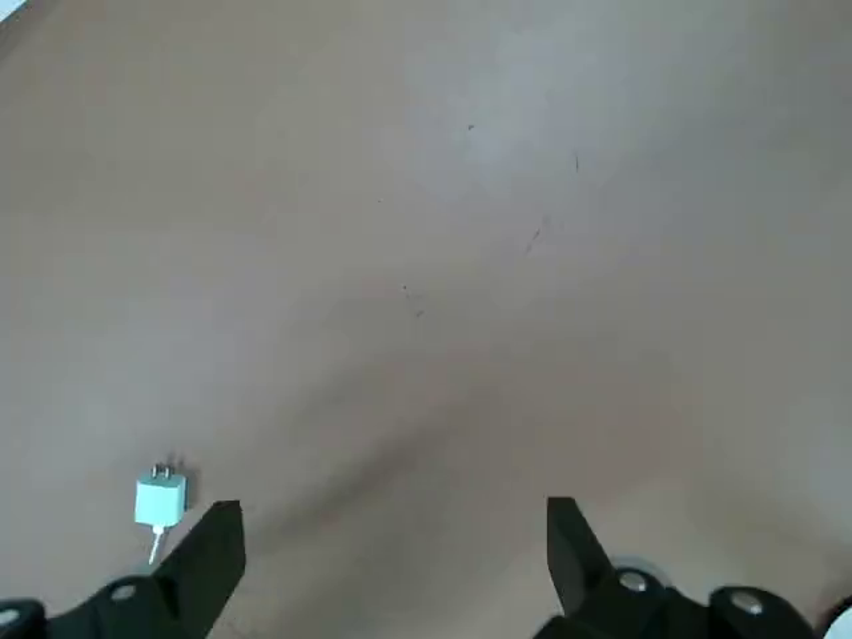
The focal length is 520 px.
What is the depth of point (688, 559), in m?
0.539
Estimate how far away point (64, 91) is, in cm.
45.2
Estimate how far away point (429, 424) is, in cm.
51.2
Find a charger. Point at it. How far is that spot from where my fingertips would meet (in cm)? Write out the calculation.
Where the fingertips would meet: pixel (399, 502), depth ≈ 15.6 cm
Charger: pixel (159, 501), depth ≈ 50.1 cm
Ahead = object depth - fingertip depth = 50.1 - 15.6 = 34.5 cm
Right of the fingertips ≈ -25.5 cm
Down from the fingertips ≈ 12.1 cm
Distance = sqrt(ahead^2 + right^2 + down^2) = sqrt(34.5^2 + (-25.5)^2 + 12.1^2) = 44.6 cm
